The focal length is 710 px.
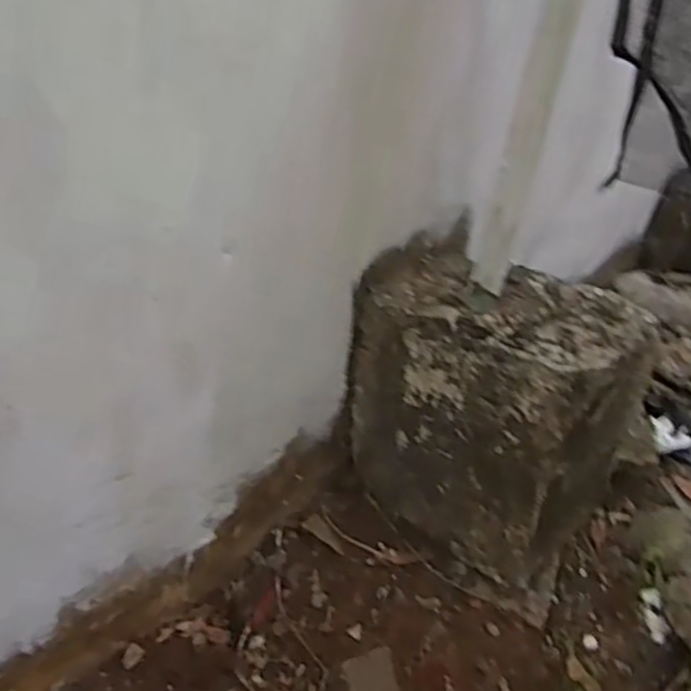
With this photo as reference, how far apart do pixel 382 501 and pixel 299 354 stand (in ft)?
0.859

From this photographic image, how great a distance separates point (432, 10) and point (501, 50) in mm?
165

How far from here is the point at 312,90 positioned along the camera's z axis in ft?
2.062

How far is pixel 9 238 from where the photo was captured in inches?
18.96

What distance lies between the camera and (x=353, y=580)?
0.852 meters

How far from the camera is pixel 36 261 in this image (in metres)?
0.503

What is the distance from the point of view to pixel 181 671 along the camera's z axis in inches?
30.54

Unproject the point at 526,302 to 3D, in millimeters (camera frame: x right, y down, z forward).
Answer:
(207, -49, 814)

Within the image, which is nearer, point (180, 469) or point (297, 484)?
point (180, 469)

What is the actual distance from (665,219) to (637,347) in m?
0.935

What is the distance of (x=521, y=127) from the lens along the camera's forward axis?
0.736m

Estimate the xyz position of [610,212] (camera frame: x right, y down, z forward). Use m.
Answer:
(0.493, -0.247, 1.316)

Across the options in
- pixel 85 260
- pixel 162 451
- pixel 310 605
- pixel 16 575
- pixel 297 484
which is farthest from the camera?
pixel 297 484

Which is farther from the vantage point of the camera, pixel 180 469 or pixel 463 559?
pixel 463 559

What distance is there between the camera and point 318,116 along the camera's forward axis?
64.9cm

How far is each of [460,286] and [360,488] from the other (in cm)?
30.8

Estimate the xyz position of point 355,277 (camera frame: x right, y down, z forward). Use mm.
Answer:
(11, -78, 814)

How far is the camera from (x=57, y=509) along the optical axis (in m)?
0.632

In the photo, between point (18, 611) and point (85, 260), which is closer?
point (85, 260)

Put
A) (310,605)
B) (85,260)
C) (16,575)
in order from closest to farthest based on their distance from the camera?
(85,260) → (16,575) → (310,605)

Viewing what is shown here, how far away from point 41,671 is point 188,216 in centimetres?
47.8

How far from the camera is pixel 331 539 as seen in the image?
881mm

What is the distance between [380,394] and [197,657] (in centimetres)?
36.9
